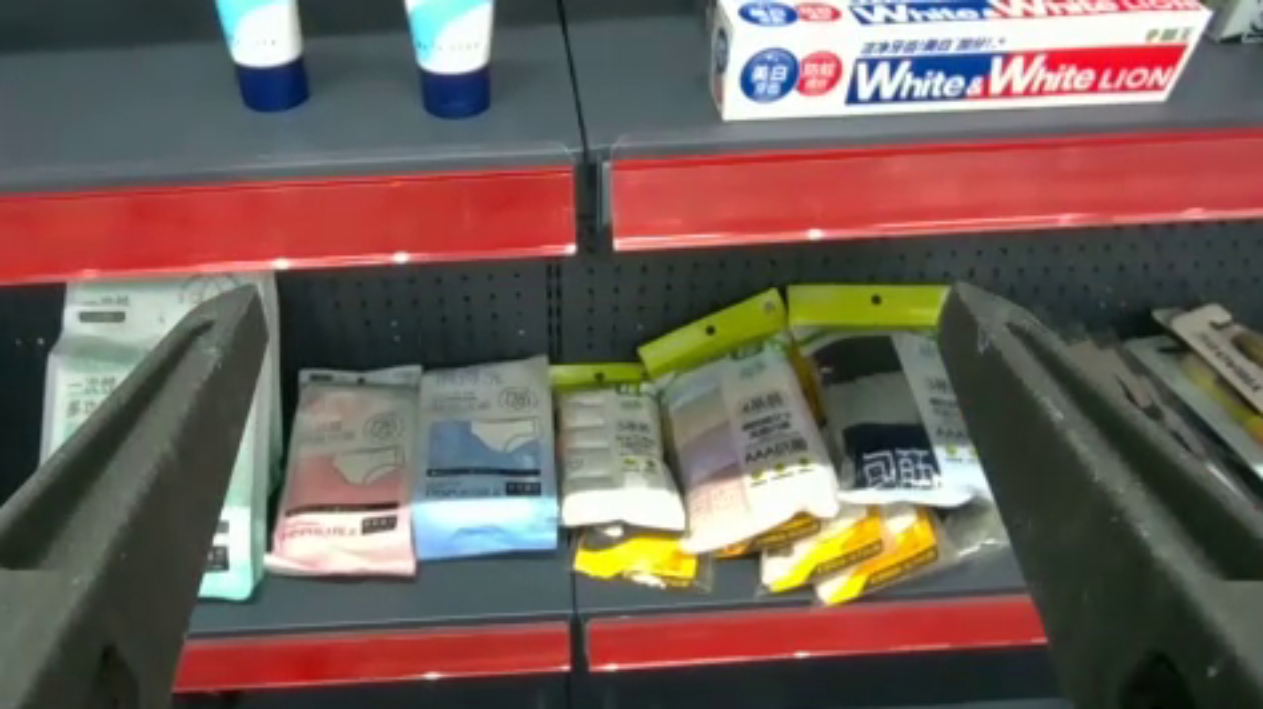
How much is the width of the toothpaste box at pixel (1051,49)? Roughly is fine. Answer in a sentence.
The width of the toothpaste box at pixel (1051,49) is 5 cm.
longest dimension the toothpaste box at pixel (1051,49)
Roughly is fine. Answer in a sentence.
The longest visible dimension of the toothpaste box at pixel (1051,49) is 22 cm.
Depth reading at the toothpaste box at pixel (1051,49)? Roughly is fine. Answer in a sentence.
The estimated depth of the toothpaste box at pixel (1051,49) from the camera is 40 cm.
